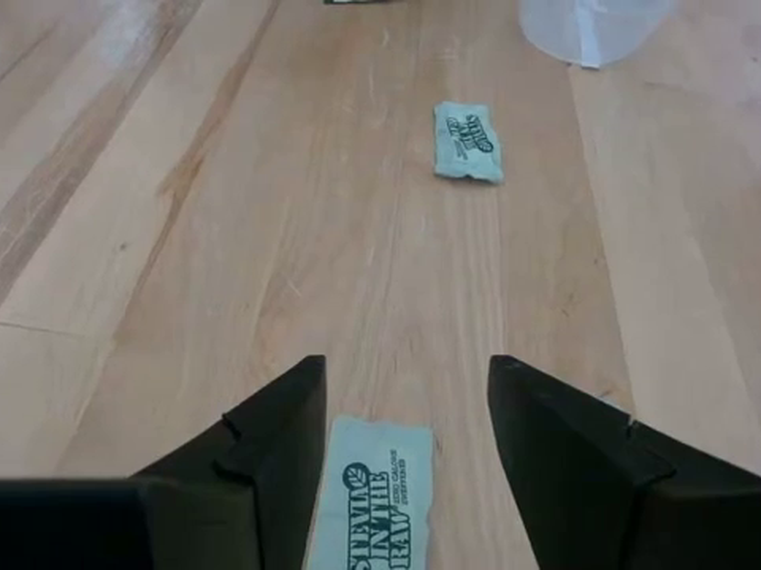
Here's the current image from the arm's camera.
How much approach distance remains between the fingertips and the pale Stevia sachet located at (374,507)?
[A] 1.8 in
[B] 1.3 in
[C] 3.6 in
[D] 2.6 in
Answer:
B
Could you tell me the side and height adjustment to line the gripper up with the pale Stevia sachet located at (374,507)?
[A] left 0.2 in / up 2.6 in
[B] left 0.2 in / down 2.6 in
Answer:
B
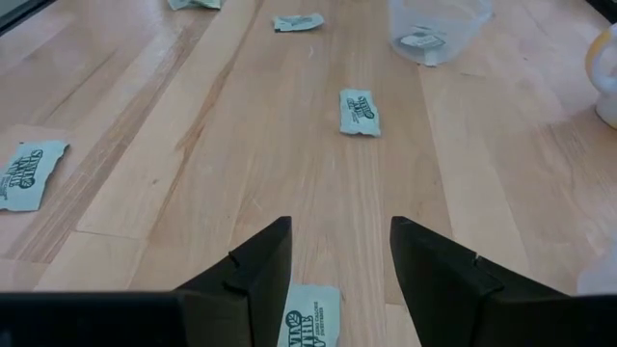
How much approach distance remains between the fingertips and the sachet located at (310,326)?
[A] 1.3 in
[B] 2.6 in
[C] 10.7 in
[D] 5.3 in
Answer:
A
Could you tell me the side and height adjustment to line the gripper up with the sachet located at (310,326)?
[A] left 0.4 in / up 3.1 in
[B] left 0.4 in / down 3.1 in
Answer:
B
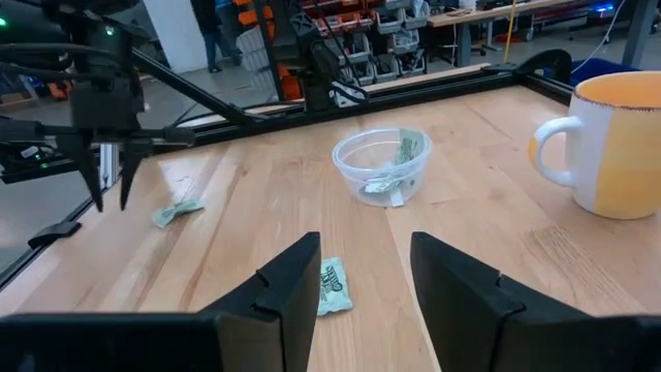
How much approach distance remains between the fingertips and the orange mug located at (615,145)?
[A] 5.7 in
[B] 8.4 in
Answer:
A
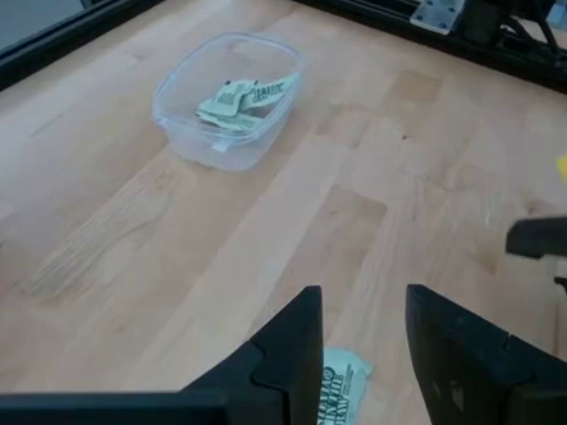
How much approach distance remains between the fingertips and the sachet located at (339,400)?
[A] 3.5 in
[B] 2.1 in
Answer:
A
